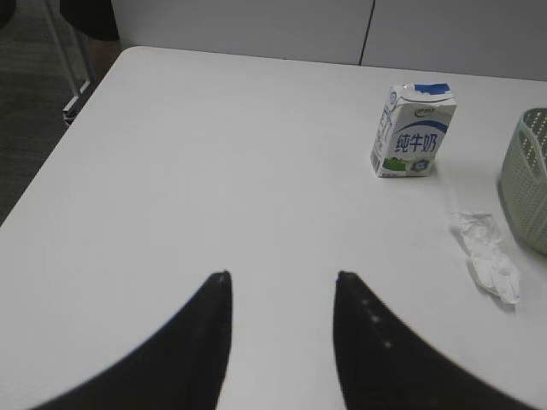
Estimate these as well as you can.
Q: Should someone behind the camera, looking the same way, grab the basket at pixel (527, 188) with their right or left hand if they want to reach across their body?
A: left
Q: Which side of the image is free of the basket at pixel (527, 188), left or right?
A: left
